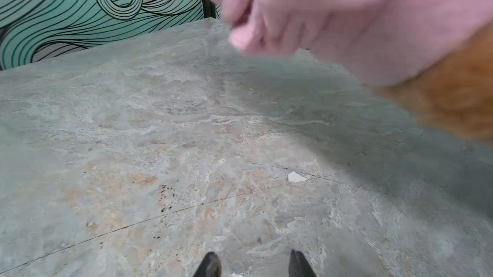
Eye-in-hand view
Prompt: Relative to the hand, does the small white fleck at (295, 178) fall on the left or right?
Response: right

Prompt: how far is the small white fleck at (295, 178) in front of gripper along the direction its pointing
Response: 14.5 cm

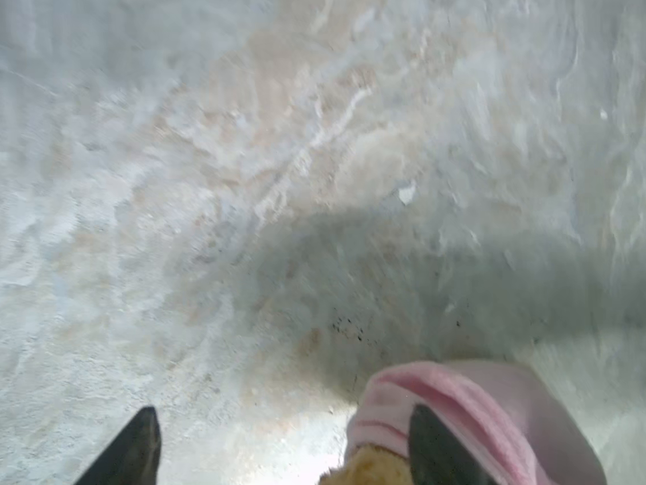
Prompt: Relative to the hand, does the pink garment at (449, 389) fall on the left or right?
Response: right

Prompt: how far is the pink garment in front of gripper along the direction its pointing
Response: 8.8 cm

